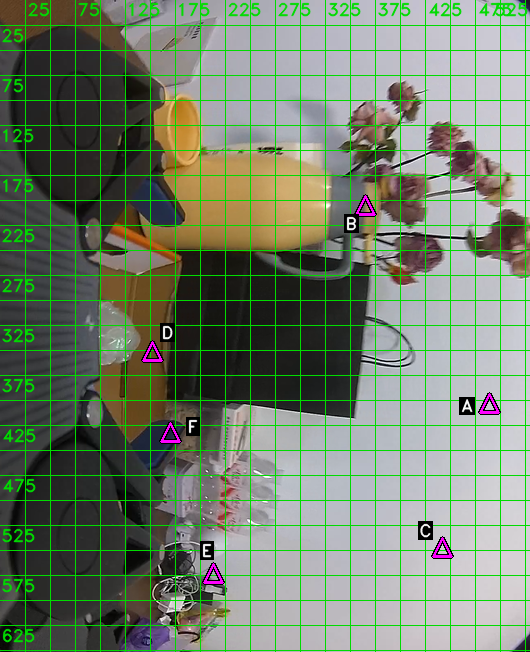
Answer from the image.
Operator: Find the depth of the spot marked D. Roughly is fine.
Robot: approximately 38 centimeters
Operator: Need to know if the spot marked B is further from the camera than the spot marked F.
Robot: yes
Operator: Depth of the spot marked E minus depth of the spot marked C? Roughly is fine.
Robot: approximately 10 centimeters
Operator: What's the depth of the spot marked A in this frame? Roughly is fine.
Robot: approximately 50 centimeters
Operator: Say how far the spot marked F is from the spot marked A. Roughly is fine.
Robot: approximately 67 centimeters
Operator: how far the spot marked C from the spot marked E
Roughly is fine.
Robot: approximately 59 centimeters
